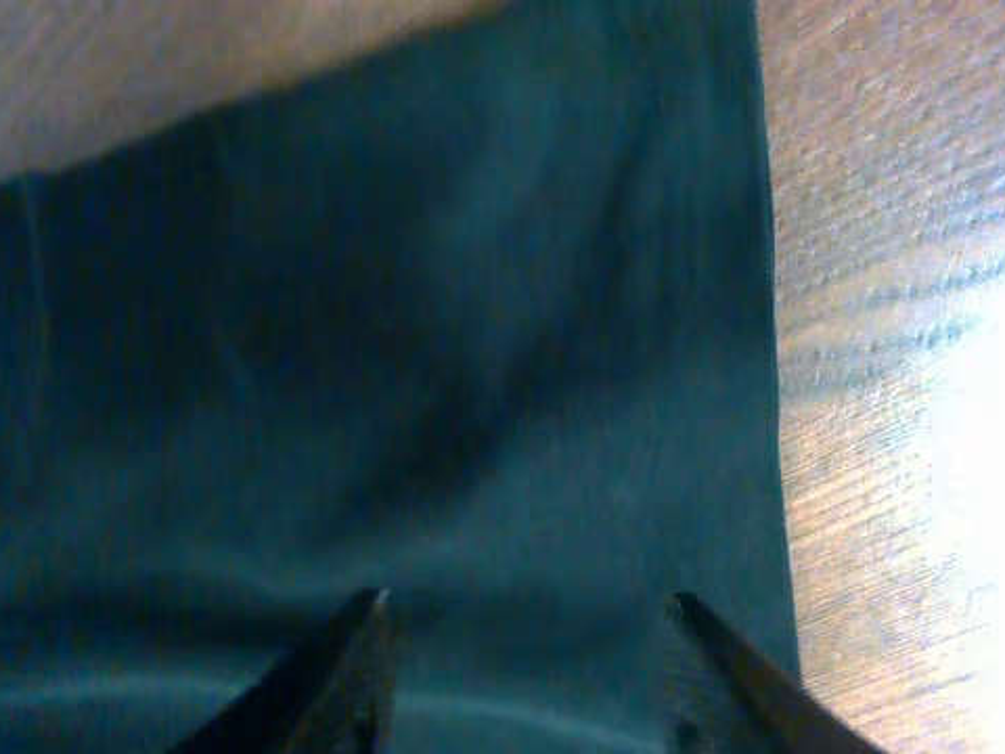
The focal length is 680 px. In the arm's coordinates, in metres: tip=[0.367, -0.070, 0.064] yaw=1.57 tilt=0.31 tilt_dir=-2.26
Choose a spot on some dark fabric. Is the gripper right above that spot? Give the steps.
Dark fabric: at (317, 355)
Where the gripper would land: (599, 452)
Error right in the picture ≈ -0.075 m
Error up in the picture ≈ 0.020 m
Picture right, in the arm's axes = (cos(yaw), sin(yaw)) = (cos(1.57), sin(1.57)) = (0.001, 1.000)
Picture up, in the arm's axes = (-sin(yaw), cos(yaw)) = (-1.000, 0.001)
Move = error right · picture right + error up · picture up = -0.075 · (0.001, 1.000) + 0.020 · (-1.000, 0.001) = (-0.020, -0.075) m
New position = tip + move = (0.367, -0.070) + (-0.020, -0.075) = (0.347, -0.145) m
Distance to move = √((-0.020)² + (-0.075)²) = 0.078 m
Lined up (within 0.02 m)? 0.078 ≥ 0.02, so no
